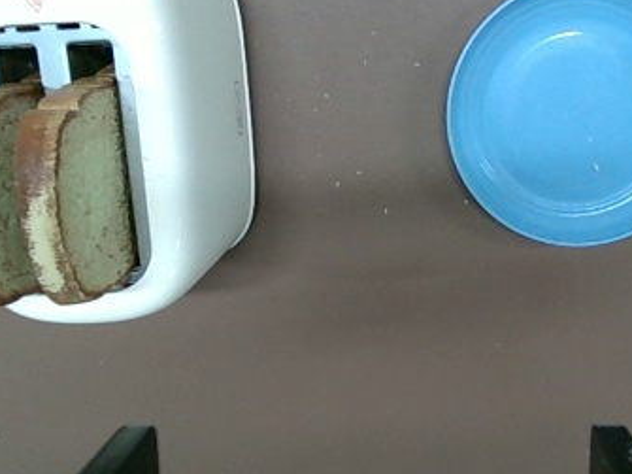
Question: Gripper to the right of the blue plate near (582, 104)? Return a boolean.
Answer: false

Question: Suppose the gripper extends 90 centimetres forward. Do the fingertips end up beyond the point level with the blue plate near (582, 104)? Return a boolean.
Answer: true

